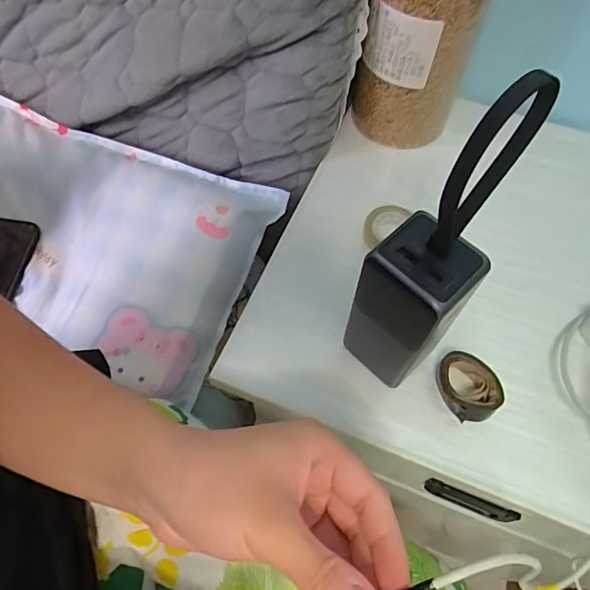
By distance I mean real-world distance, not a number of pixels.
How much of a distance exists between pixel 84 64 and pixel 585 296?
0.518m

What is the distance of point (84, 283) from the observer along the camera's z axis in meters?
0.434

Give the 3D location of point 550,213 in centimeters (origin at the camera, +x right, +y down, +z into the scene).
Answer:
(24.4, -7.8, 45.0)

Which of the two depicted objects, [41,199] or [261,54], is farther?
[41,199]

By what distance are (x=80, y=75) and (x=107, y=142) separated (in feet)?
0.220

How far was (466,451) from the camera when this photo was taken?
0.330 m

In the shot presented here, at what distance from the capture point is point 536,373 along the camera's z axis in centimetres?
36.4

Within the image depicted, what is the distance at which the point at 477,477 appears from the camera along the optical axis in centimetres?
32.2

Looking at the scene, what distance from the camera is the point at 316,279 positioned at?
399 millimetres

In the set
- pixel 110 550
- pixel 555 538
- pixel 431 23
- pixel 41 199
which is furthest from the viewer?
pixel 41 199

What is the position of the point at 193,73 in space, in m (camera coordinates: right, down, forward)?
(-0.090, -0.198, 0.421)

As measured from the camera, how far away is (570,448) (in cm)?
33.7

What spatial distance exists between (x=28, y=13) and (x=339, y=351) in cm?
43.0

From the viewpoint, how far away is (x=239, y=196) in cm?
46.6

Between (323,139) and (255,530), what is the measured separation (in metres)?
0.347

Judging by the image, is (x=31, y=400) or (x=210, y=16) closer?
(x=31, y=400)

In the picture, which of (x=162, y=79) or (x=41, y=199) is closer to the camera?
(x=162, y=79)

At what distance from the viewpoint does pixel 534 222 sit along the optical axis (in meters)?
0.439

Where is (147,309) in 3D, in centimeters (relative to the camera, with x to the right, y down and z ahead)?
(-13.5, 1.3, 43.0)

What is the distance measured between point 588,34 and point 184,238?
421 millimetres

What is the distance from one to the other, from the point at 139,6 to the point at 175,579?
46.3 centimetres

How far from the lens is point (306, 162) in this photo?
0.459m

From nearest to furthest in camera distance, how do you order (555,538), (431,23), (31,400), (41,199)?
(31,400) < (431,23) < (555,538) < (41,199)
